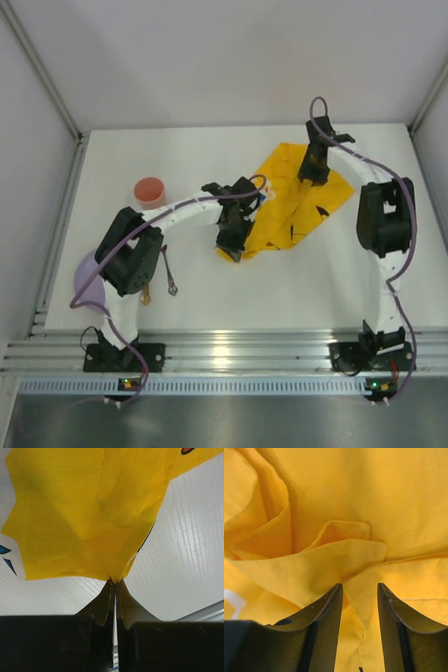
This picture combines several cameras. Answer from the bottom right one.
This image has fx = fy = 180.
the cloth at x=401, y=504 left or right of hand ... right
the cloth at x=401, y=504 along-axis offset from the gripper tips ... 51 mm
